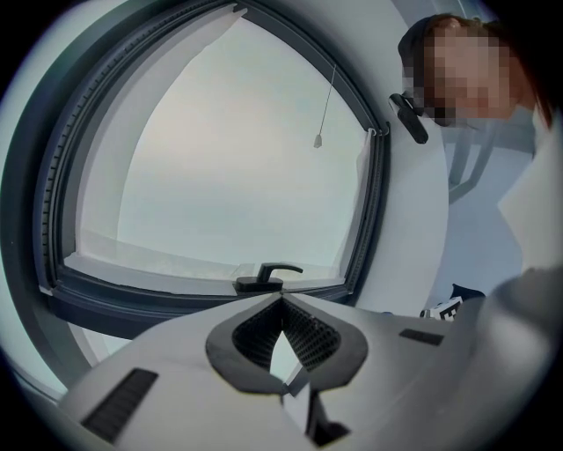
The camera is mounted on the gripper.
Prompt: In terms of distance to the camera, which is greater: the spot at column 221, row 162 or the dark handle at column 266, row 277?
Response: The dark handle at column 266, row 277

Prompt: In terms of distance to the camera, which is greater: the spot at column 334, row 223 or the spot at column 296, row 127?
Response: The spot at column 334, row 223

Prompt: In terms of distance to the camera, which is greater: the spot at column 230, row 136 or the spot at column 277, row 219?
Response: The spot at column 277, row 219

Prompt: In terms of distance to the camera, which is greater: the spot at column 208, row 282 or the spot at column 392, row 255?
Response: The spot at column 392, row 255

Prompt: The dark handle at column 266, row 277 and the spot at column 296, row 127: distance (mm)?
Response: 375 millimeters

Prompt: What's the spatial distance between the spot at column 334, row 223 and the spot at column 230, row 136 (mm)?
Response: 401 millimeters

